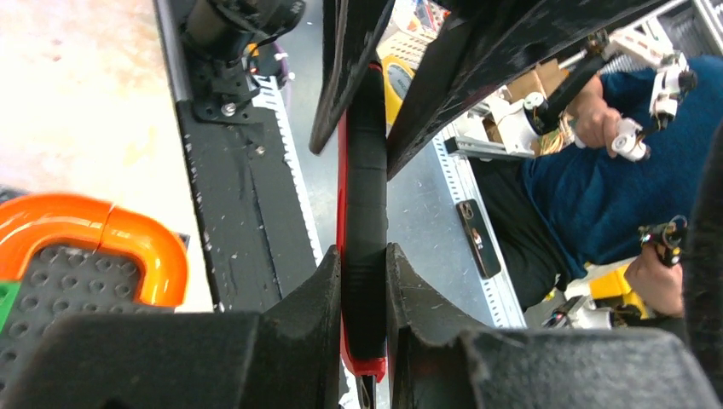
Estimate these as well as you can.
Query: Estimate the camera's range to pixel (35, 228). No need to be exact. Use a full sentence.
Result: Seen from the camera, pixel (35, 228) lies at a depth of 23 centimetres.
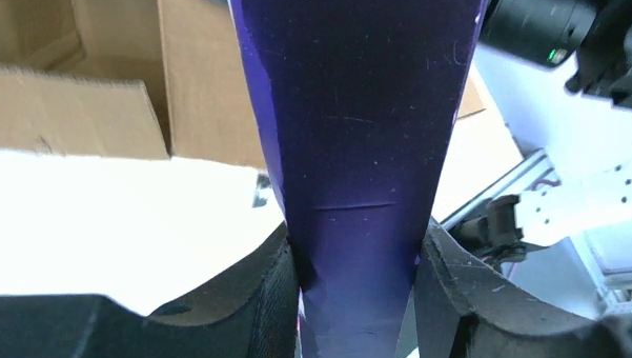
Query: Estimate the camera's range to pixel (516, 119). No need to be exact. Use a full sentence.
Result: Seen from the camera, pixel (516, 119) lies at a depth of 89 centimetres.
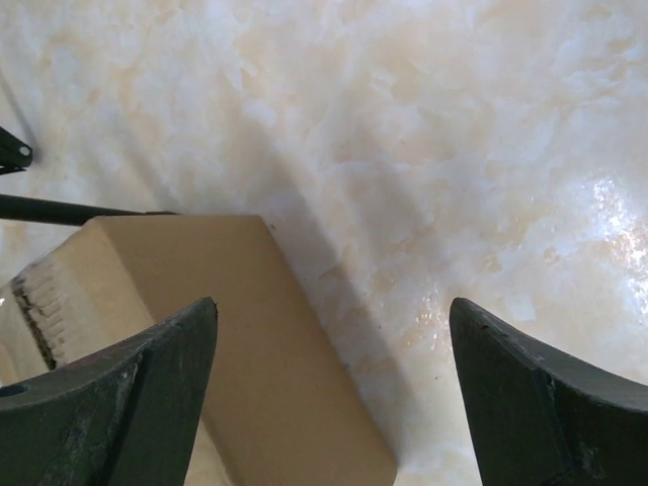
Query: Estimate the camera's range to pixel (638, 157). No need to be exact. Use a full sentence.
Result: Seen from the camera, pixel (638, 157) lies at a depth of 20 centimetres.
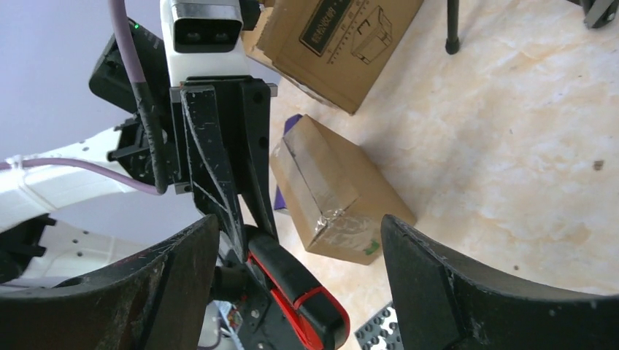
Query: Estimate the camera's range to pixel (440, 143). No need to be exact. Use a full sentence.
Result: Seen from the camera, pixel (440, 143) lies at a depth of 41 centimetres.
